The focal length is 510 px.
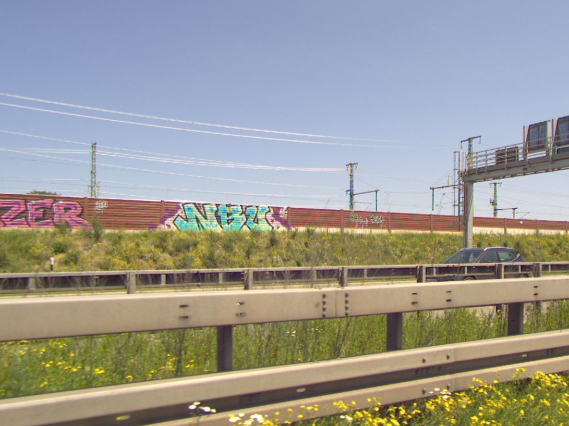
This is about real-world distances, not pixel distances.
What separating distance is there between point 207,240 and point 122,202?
7.15 m

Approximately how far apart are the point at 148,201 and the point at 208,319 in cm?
3480

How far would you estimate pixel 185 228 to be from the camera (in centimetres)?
3609

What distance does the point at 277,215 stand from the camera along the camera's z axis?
40850 mm

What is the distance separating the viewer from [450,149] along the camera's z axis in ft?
109

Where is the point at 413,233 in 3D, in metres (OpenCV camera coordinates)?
(11.37, 1.73, 44.57)

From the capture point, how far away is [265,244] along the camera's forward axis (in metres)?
36.9

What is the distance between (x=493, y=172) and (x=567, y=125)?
4.90 m

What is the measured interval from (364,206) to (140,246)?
20.2 metres

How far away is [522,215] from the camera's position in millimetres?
53936

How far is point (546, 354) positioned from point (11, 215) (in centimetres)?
3450

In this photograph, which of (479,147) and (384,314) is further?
(479,147)

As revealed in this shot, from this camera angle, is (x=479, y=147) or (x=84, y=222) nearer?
(x=479, y=147)

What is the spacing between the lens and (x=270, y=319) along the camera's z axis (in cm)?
324

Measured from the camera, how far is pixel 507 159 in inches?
1199

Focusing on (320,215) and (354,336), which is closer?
(354,336)

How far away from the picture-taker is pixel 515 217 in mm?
53188

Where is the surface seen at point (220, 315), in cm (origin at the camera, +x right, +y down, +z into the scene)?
(-36, 56, 291)

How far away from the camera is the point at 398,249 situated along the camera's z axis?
4065 cm

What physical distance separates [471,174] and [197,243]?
60.6 ft

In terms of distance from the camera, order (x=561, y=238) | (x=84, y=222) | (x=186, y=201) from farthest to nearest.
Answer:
1. (x=561, y=238)
2. (x=186, y=201)
3. (x=84, y=222)

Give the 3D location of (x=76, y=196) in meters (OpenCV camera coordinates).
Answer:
(-13.54, -1.00, 34.40)

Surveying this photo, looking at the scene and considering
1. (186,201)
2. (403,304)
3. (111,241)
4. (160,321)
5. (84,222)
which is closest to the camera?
(160,321)
